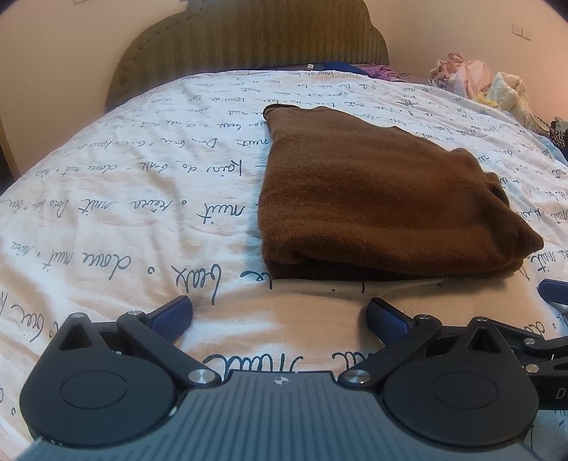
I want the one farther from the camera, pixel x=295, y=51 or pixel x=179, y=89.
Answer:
pixel x=295, y=51
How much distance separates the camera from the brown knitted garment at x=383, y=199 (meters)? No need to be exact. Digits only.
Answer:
0.16
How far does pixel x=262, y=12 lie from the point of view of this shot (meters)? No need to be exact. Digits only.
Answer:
0.91
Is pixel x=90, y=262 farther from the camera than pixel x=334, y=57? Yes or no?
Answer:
No
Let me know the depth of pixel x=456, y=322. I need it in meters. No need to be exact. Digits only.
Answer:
0.13
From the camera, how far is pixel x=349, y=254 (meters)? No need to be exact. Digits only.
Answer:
0.14
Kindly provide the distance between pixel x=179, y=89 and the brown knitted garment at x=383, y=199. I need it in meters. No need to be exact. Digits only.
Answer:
0.56
